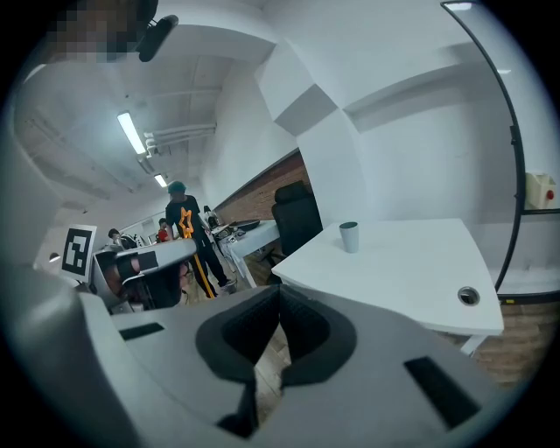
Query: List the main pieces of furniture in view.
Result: White table, black office chair, desks
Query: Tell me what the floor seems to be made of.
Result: The floor looks like wood or wood-effect planks.
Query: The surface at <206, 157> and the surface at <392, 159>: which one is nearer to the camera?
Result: The surface at <392, 159>
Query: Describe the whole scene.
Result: A wide fisheye view shows a bright white room with desks, a black office chair and ceiling lights, with dark gripper fingers in the foreground. A cup stands on a white table to the right. On the left, a person in dark clothes with orange markings stands among the desks, with other people further back.
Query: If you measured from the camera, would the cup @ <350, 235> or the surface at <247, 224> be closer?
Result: The cup @ <350, 235>
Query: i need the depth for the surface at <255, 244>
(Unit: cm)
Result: 138 centimetres
